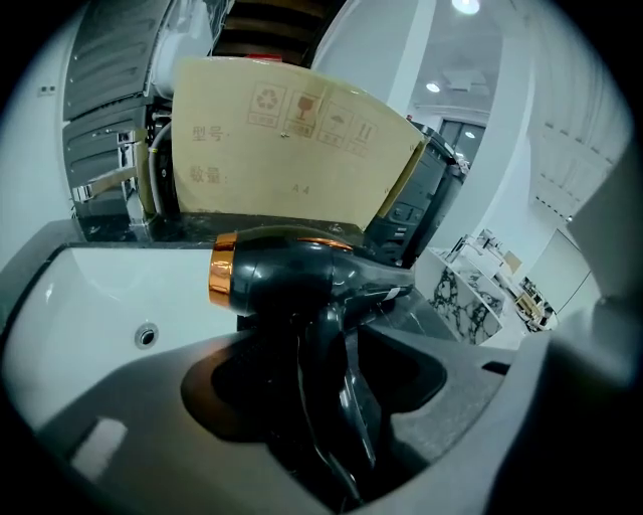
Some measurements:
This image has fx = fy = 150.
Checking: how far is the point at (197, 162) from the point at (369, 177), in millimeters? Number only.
359
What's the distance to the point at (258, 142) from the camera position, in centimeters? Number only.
21.5
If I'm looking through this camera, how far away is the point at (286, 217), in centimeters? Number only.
34.2
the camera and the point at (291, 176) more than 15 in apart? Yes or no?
No.
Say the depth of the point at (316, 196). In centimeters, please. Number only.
32.7
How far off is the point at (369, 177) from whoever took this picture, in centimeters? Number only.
32.6
